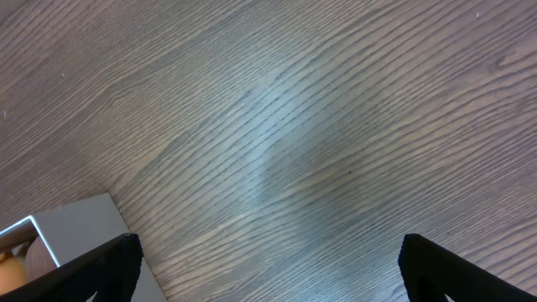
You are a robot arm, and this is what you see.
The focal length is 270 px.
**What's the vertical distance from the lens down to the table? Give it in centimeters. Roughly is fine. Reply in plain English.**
The camera is at 32cm.

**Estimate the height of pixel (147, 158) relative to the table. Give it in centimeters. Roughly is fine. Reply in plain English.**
Its height is 0cm.

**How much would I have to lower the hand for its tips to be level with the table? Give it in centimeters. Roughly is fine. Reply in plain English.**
I'd estimate 23cm.

